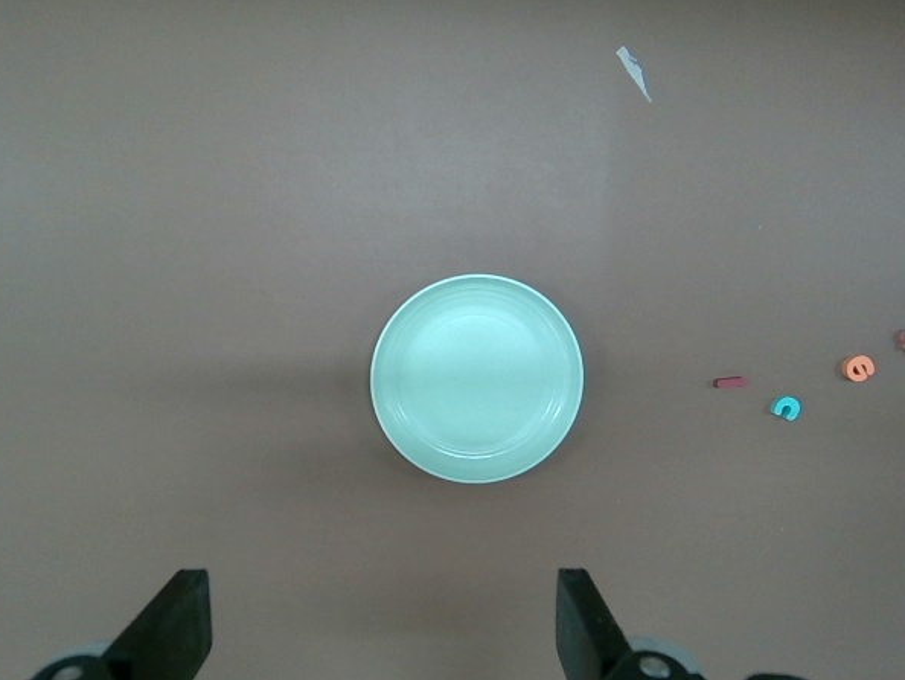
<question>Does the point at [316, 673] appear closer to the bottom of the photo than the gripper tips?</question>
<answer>yes</answer>
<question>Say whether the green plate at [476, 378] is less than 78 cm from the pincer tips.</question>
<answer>yes</answer>
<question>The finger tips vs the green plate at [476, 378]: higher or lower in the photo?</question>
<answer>lower</answer>
